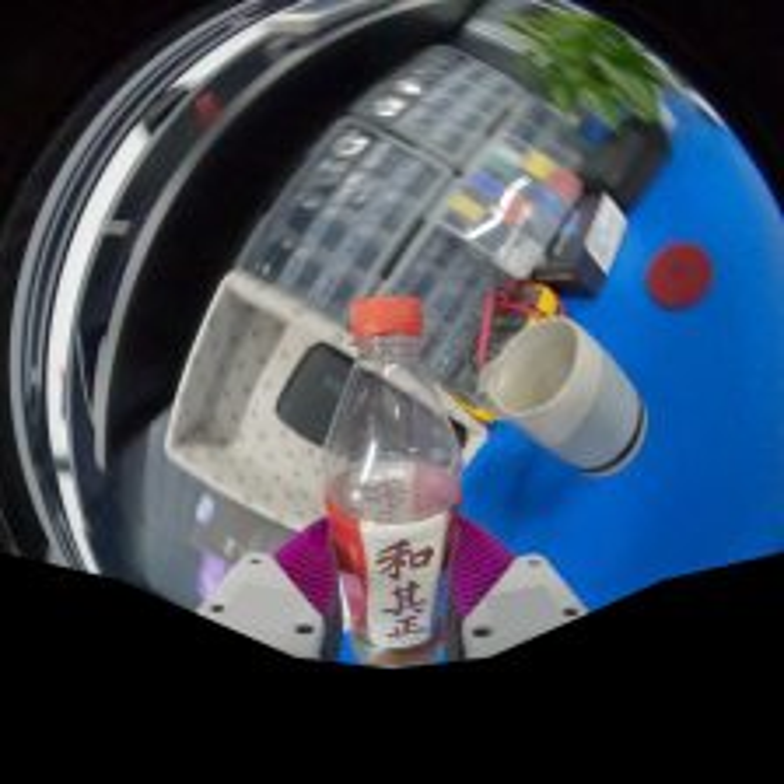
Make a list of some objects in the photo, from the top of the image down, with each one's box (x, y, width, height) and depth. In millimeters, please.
1. clear plastic organizer box: [438, 116, 143, 164], 298 mm
2. clear plastic organizer box: [238, 119, 210, 207], 338 mm
3. small black box: [532, 192, 94, 106], 252 mm
4. clear plastic organizer box: [378, 224, 130, 168], 381 mm
5. yellow multimeter: [455, 280, 109, 144], 315 mm
6. white cup: [480, 318, 168, 158], 200 mm

